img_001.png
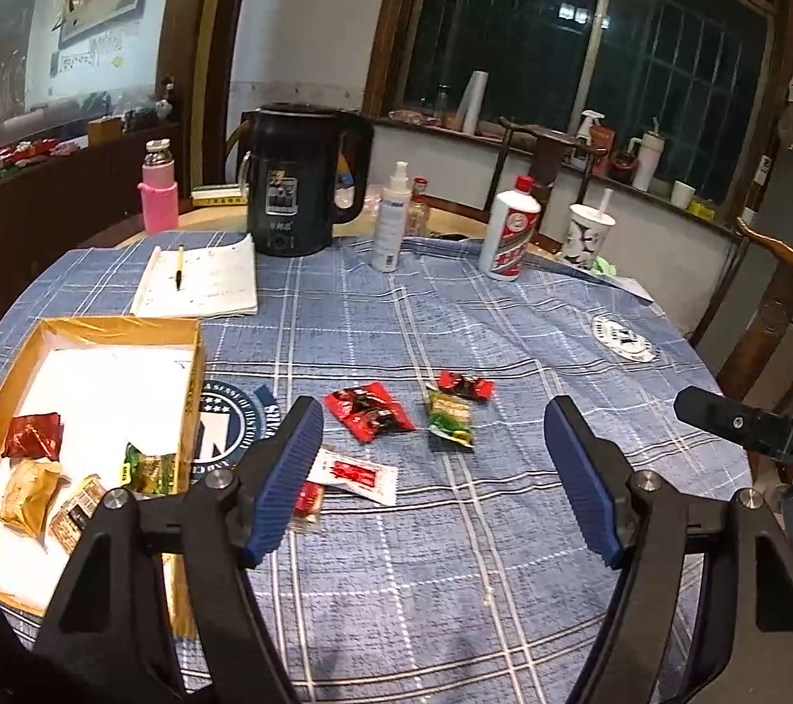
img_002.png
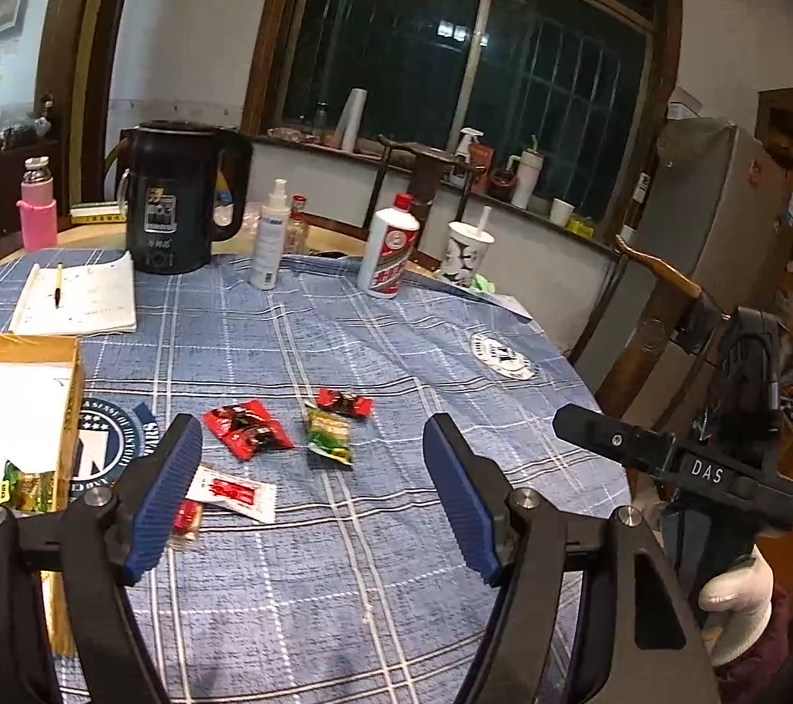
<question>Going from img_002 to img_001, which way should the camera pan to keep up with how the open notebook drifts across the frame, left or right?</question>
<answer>Right</answer>
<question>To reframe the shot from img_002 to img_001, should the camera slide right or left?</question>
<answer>Left</answer>
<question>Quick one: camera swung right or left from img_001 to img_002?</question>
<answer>Right</answer>
